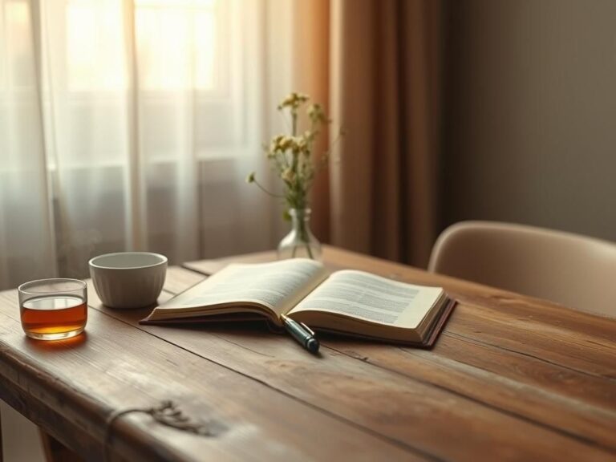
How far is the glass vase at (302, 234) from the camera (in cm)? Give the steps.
Opposite edges: (299, 209), (299, 257)
Real size parallel to the image plane ≈ 9.8 cm
Apparent size = 257 - 209 = 48 px
Focal length ≈ 790 px
Depth = focal length · real size / apparent size = 790 · 9.8 / 48 = 161.3 cm
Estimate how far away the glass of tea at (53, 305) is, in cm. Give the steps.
Opposite edges: (19, 309), (87, 309)
Real size parallel to the image plane ≈ 9.8 cm
Apparent size = 87 - 19 = 68 px
Depth = focal length · real size / apparent size = 790 · 9.8 / 68 = 113.9 cm
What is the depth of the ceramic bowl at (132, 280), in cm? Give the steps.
Opposite edges: (88, 266), (167, 266)
Real size parallel to the image plane ≈ 12.9 cm
Apparent size = 167 - 88 = 79 px
Depth = focal length · real size / apparent size = 790 · 12.9 / 79 = 129.0 cm
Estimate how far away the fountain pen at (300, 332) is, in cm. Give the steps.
Opposite edges: (281, 317), (319, 348)
Real size parallel to the image plane ≈ 7.1 cm
Apparent size = √((319 - 281)² + (348 - 317)²) = 49 px
Depth = focal length · real size / apparent size = 790 · 7.1 / 49 = 114.5 cm
